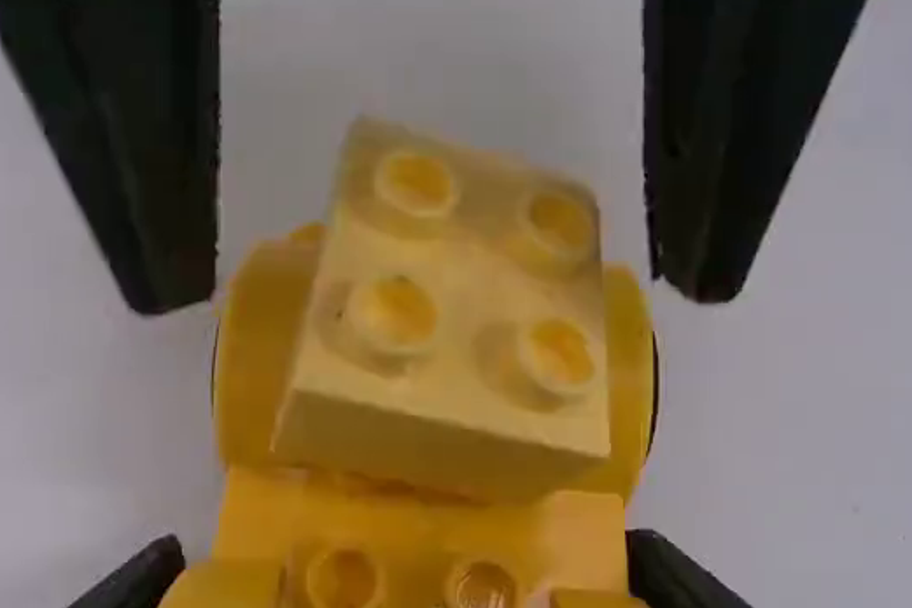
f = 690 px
You point straight at the pale yellow two-by-two block at (441, 319) after moving 0.3 cm right and 4.3 cm up.
